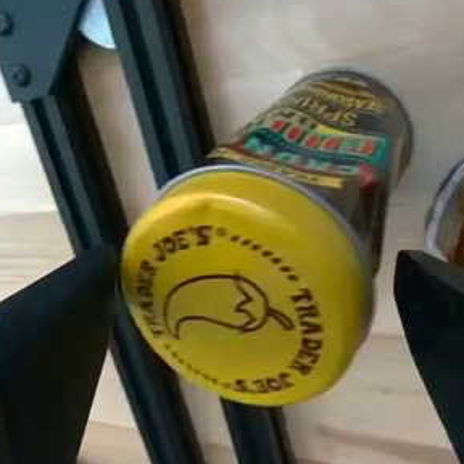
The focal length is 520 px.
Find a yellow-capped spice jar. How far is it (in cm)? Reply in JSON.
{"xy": [250, 260], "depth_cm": 8.7}
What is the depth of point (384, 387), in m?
0.221
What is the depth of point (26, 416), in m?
0.066
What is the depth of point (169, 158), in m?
0.202
